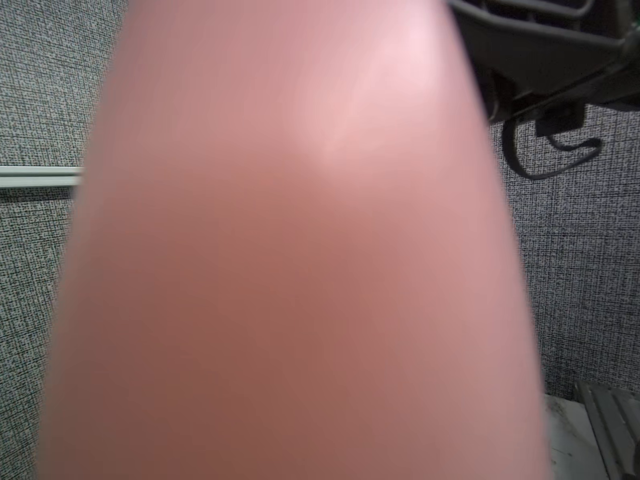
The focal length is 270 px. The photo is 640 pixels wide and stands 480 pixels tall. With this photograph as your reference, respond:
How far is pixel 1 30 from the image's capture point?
14.57 inches

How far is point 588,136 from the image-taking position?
505 mm

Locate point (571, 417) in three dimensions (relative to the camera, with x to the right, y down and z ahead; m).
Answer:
(0.426, 0.283, 0.477)

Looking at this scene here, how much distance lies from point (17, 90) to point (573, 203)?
952mm

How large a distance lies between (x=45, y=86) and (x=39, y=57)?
4.0 cm

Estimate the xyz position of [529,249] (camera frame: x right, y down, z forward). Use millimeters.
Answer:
(420, 19, 569)

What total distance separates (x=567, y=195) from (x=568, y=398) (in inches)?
15.06

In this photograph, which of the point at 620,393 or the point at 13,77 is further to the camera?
the point at 620,393

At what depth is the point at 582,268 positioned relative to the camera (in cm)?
53.3

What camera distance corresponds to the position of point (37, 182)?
39.4 cm

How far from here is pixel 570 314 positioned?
0.551 m

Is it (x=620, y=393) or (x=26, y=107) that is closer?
(x=26, y=107)

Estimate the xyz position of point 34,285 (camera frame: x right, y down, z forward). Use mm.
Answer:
(-472, 69, 409)

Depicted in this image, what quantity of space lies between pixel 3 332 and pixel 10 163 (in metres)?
0.244

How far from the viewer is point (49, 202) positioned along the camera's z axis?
41.8 cm

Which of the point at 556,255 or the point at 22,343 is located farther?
the point at 556,255

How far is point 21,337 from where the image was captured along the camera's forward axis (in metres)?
0.397

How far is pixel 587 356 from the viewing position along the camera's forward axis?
0.546 m

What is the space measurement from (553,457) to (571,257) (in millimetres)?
327

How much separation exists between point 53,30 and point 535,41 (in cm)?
65.6

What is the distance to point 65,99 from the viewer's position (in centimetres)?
43.0
